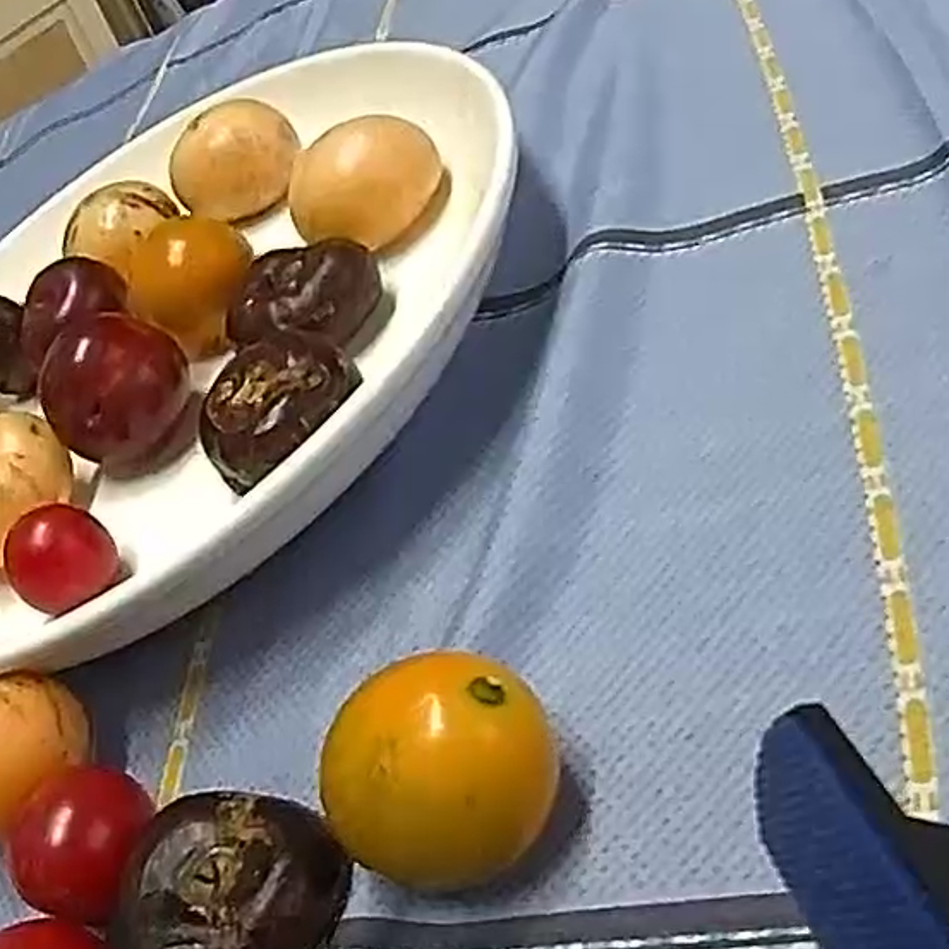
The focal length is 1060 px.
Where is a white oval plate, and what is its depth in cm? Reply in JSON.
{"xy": [455, 112], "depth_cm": 30.2}
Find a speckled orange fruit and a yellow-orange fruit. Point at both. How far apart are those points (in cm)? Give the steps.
Speckled orange fruit: at (12, 747), depth: about 20.5 cm
Yellow-orange fruit: at (438, 767), depth: about 14.8 cm
Offset across the image: about 8.5 cm
Depth offset = 20.5 - 14.8 = 5.7 cm
Total distance = sqrt(offset across the image^2 + depth offset^2) = sqrt(8.5^2 + 5.7^2) = 10.2 cm
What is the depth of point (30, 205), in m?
0.56
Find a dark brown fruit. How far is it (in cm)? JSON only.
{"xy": [227, 905], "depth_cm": 16.3}
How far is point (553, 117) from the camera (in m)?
0.32
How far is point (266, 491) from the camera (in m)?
0.20
